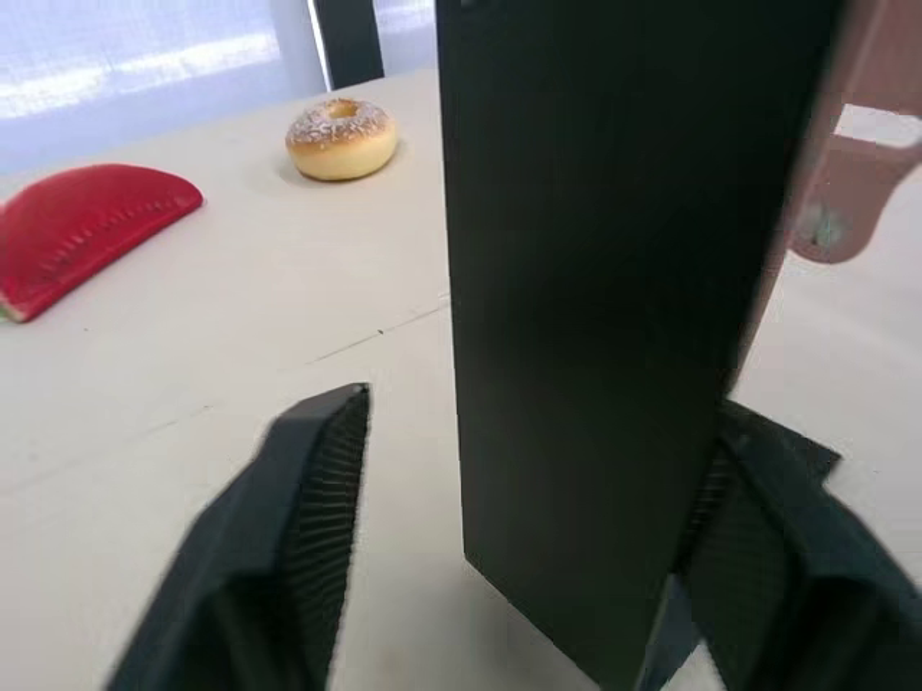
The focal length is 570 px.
Q1. How about the doughnut at pixel [343, 137], does it exceed 2 inches across? Write 1 for yes and 0 for no.
A1. 1

Q2. How far away from the viewer does the doughnut at pixel [343, 137] sit in inches?
A2. 15.2 inches or so.

